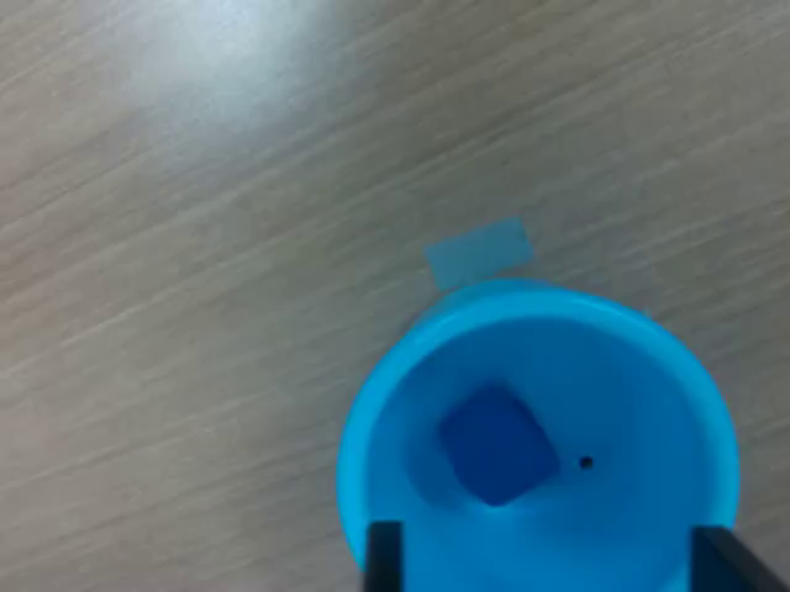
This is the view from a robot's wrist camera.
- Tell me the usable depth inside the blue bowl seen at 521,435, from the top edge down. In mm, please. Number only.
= 70
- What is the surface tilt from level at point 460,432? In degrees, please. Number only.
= 15
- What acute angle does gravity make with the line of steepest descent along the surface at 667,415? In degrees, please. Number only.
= 5
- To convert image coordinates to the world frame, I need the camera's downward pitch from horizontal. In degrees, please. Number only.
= 78
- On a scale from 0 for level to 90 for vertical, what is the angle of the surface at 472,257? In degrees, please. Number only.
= 5
